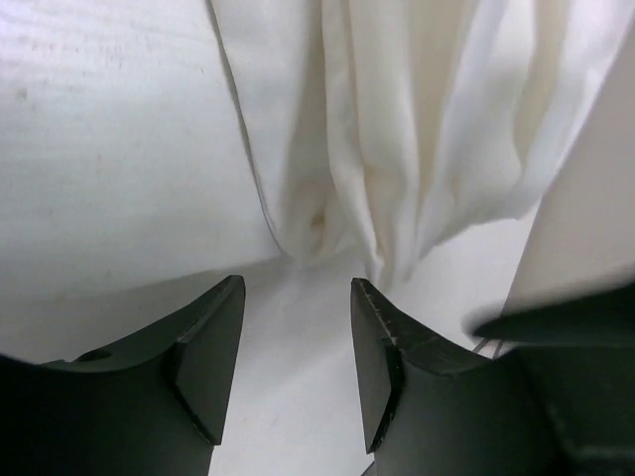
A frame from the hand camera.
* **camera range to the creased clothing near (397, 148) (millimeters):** 135
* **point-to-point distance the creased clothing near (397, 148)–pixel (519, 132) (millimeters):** 60
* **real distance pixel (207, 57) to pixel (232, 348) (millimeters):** 93
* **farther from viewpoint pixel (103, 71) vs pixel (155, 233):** pixel (155, 233)
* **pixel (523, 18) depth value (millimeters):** 135
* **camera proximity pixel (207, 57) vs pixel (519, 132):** pixel (207, 57)
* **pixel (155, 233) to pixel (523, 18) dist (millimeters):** 146
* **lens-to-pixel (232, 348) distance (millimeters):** 130
